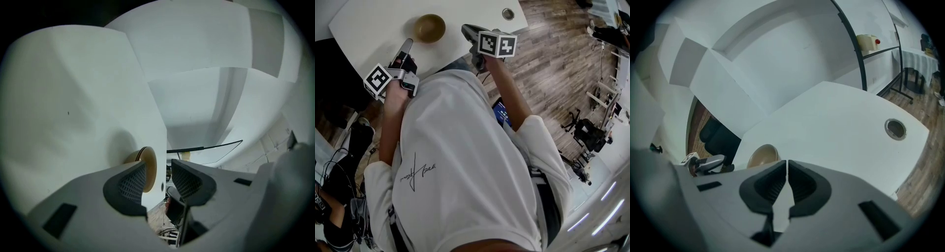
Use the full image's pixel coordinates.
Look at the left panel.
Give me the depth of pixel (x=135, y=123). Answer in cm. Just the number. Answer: 25.4
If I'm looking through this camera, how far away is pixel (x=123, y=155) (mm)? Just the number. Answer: 178
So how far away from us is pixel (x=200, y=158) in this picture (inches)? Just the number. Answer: 43.9
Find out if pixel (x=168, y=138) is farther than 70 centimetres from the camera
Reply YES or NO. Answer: YES.
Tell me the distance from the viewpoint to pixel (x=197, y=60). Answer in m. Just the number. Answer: 0.278
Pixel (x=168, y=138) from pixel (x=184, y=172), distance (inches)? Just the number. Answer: 46.0
